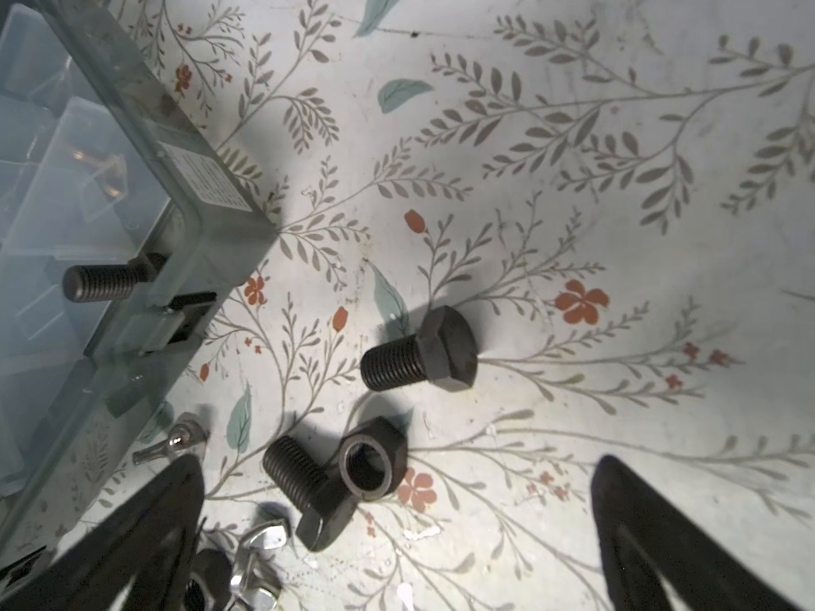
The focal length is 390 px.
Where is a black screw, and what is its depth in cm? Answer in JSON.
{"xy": [419, 357], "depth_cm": 13.3}
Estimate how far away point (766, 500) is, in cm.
10.9
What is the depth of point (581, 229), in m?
0.129
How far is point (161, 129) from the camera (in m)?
0.160
